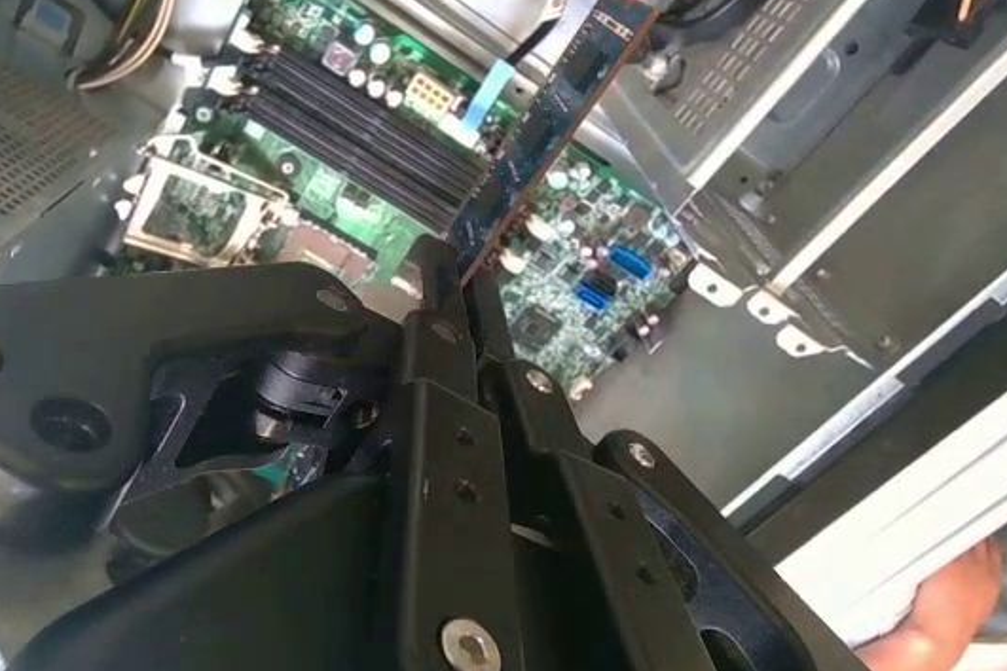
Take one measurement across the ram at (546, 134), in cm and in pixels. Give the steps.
Actual size ≈ 5.8 cm
Edge pixels: (459, 268), (634, 0)
Apparent size = √((634 - 459)² + (268 - 0)²) = 320 px
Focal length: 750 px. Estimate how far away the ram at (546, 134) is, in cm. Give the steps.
Depth = focal length · actual size / apparent size = 750 · 5.8 / 320 = 13.6 cm
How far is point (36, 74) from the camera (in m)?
0.311
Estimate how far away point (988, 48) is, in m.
0.206
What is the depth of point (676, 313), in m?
0.372
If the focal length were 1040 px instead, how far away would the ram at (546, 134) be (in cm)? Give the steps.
Depth = focal length · actual size / apparent size = 1040 · 5.8 / 320 = 18.9 cm
